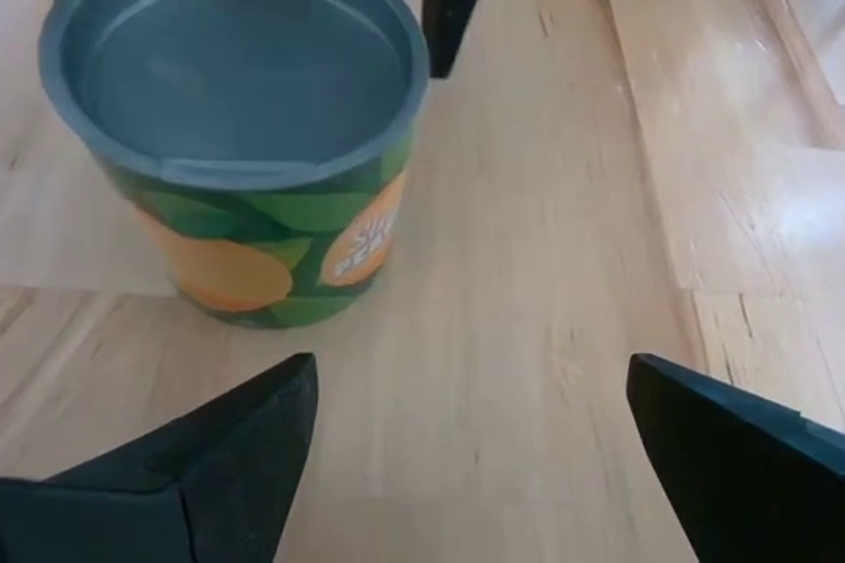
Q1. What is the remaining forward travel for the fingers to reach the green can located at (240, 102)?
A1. 0.4 inches

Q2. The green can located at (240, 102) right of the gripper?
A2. nope

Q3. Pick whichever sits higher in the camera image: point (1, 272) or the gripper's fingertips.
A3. point (1, 272)

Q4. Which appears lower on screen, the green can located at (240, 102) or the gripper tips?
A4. the gripper tips

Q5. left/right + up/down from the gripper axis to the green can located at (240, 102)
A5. 1.9 inches left; 2.1 inches up

